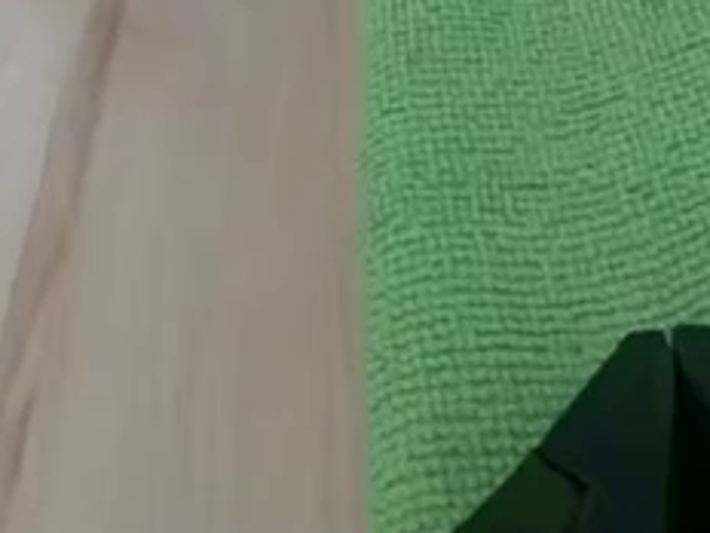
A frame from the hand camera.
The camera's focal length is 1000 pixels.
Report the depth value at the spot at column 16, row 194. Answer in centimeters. roughly 18.6 centimeters
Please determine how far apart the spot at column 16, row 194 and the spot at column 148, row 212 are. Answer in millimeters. roughly 32 millimeters
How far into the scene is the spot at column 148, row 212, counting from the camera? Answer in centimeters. roughly 16.7 centimeters
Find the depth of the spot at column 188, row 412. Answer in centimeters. roughly 14.1 centimeters
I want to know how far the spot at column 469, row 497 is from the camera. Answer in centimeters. roughly 10.7 centimeters
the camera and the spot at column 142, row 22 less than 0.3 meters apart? yes
